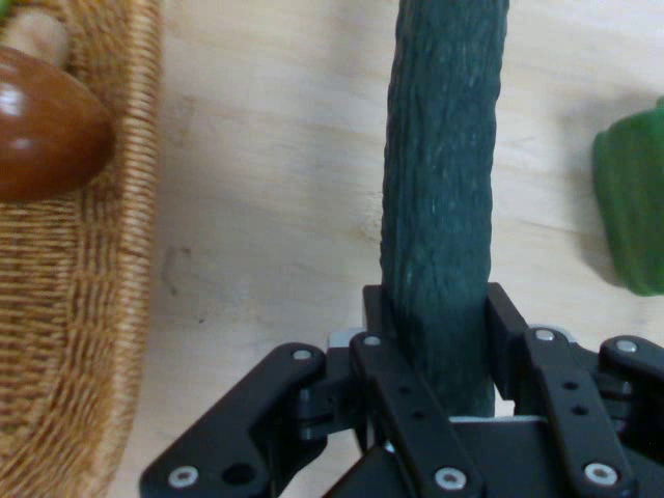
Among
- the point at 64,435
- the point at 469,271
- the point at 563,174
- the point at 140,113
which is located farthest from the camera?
the point at 563,174

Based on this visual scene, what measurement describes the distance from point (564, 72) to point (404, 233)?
16.8 centimetres

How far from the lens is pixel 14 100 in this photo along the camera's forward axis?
0.204 meters

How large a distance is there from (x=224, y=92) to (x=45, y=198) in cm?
9.0

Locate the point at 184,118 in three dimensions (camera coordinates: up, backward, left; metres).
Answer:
(0.058, -0.284, 0.067)

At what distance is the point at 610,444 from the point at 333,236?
0.642 feet

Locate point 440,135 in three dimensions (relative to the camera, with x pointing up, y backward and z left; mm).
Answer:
(31, -172, -29)

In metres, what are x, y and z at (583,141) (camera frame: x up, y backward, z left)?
(0.050, -0.296, -0.117)

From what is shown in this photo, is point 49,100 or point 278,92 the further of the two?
point 278,92

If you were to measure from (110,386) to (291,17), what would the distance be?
0.590 feet

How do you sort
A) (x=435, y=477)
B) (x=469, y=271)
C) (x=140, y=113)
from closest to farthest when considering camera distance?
1. (x=435, y=477)
2. (x=469, y=271)
3. (x=140, y=113)

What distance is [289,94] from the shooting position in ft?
0.943

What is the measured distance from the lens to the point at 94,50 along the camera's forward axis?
0.270 metres

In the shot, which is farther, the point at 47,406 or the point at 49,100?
the point at 47,406

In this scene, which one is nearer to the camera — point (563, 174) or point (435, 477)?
point (435, 477)

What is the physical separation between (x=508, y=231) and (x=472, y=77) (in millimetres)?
134

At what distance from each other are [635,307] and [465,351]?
0.533ft

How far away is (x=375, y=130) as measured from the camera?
0.950 ft

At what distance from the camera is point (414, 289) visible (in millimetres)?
174

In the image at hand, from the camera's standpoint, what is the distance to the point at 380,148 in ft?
0.950

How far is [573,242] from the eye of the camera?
29.4 centimetres

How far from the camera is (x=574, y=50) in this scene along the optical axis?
29.6 centimetres

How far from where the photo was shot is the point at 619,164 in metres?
0.261
